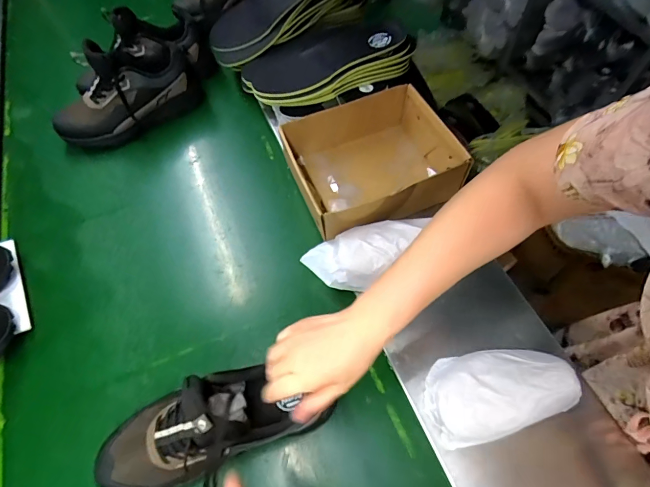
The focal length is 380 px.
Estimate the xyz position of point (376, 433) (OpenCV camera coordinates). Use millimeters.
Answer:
(72, 267, 530)

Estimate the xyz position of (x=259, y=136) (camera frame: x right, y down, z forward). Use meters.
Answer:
(-0.140, -0.229, 0.805)

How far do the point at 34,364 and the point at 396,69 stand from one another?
30.94 inches

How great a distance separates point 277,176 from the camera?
760 mm

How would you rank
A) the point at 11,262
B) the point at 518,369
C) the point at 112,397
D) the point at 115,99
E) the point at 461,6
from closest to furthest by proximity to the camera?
the point at 518,369 → the point at 112,397 → the point at 11,262 → the point at 115,99 → the point at 461,6

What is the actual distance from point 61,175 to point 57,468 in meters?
0.556

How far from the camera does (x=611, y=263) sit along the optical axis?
873 mm

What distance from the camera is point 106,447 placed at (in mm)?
471

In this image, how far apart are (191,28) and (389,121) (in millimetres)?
502

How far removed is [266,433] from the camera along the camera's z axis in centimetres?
43.7

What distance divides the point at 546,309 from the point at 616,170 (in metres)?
0.970

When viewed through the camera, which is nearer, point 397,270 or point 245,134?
point 397,270

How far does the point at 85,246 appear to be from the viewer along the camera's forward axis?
0.698 metres

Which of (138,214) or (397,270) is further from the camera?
(138,214)

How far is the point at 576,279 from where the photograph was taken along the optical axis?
0.952 metres

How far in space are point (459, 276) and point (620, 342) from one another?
1.358 ft

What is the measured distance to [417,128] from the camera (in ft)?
2.312

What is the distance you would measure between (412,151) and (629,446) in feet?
1.831

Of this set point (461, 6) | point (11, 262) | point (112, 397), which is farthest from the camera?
point (461, 6)

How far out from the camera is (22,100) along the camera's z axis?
940 millimetres

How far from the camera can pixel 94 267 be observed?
0.675 meters

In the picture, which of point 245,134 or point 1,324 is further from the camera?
point 245,134

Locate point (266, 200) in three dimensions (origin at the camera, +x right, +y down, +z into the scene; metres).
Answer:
(-0.114, -0.083, 0.727)
